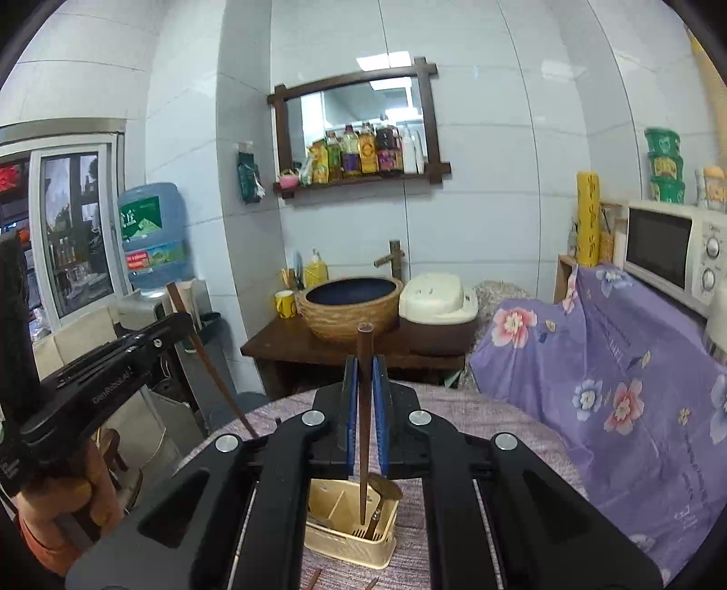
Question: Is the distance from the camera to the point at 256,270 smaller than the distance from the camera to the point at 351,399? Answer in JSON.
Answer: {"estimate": false}

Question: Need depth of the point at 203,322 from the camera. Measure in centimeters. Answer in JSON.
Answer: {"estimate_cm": 90.3}

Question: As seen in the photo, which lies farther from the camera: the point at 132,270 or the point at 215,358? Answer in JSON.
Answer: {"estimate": "point at 215,358"}

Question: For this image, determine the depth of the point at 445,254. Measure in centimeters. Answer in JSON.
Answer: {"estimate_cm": 115.9}

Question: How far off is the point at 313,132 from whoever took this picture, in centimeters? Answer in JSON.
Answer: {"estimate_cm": 111.8}

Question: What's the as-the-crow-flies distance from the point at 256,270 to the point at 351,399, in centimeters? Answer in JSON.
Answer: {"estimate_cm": 110.8}

